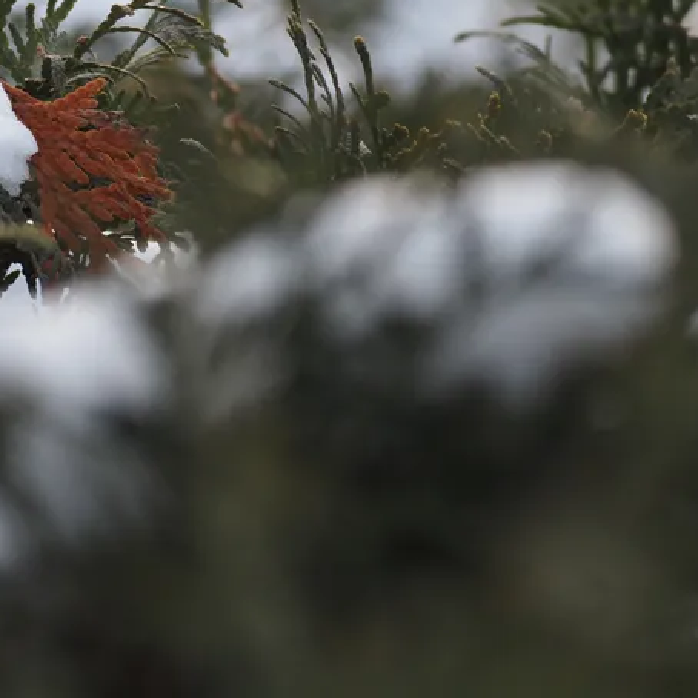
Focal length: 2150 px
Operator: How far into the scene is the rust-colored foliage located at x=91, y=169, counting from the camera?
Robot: 45.8 centimeters
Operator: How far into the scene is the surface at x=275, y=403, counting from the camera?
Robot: 32.4 centimeters
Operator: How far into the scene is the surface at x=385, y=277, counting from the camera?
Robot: 32.6 centimeters
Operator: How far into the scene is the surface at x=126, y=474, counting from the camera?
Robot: 31.5 centimeters
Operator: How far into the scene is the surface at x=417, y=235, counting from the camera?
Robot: 32.9 centimeters
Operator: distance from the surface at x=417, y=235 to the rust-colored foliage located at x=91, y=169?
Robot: 13.8 centimeters
